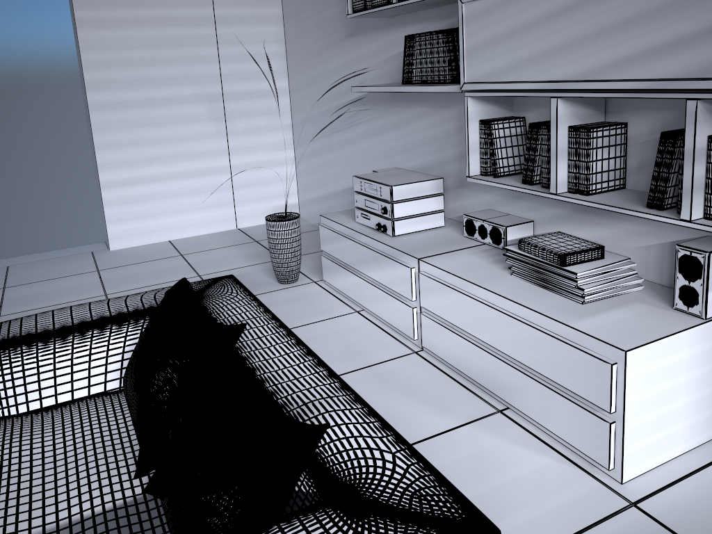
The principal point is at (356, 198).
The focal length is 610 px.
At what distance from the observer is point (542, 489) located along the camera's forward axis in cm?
191

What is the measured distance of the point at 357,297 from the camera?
343cm

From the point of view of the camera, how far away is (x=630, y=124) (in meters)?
2.33

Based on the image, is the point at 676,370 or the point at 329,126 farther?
the point at 329,126

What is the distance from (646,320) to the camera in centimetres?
202

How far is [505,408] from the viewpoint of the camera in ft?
7.78

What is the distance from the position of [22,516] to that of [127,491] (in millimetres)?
240

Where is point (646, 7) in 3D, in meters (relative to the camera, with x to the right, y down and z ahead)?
(0.89, -0.58, 1.87)

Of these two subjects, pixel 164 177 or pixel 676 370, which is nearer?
pixel 676 370

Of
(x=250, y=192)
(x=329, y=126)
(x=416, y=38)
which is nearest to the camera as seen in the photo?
(x=416, y=38)

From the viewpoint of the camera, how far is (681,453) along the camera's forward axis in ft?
6.66

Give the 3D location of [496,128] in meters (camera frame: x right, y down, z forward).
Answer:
(0.63, -0.31, 2.75)

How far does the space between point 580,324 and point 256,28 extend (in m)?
4.07

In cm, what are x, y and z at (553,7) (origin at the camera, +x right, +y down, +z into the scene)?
(71, -69, 220)

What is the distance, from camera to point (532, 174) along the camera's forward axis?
2.52 m

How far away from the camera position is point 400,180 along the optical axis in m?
3.26

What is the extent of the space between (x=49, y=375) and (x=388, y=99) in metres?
2.59

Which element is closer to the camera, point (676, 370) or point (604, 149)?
point (676, 370)

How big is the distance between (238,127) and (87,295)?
1978 millimetres

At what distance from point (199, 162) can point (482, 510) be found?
3981 millimetres

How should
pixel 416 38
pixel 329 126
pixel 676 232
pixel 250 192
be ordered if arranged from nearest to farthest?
pixel 676 232, pixel 416 38, pixel 329 126, pixel 250 192

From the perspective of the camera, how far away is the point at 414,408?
7.92ft

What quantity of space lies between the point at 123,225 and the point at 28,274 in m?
0.79
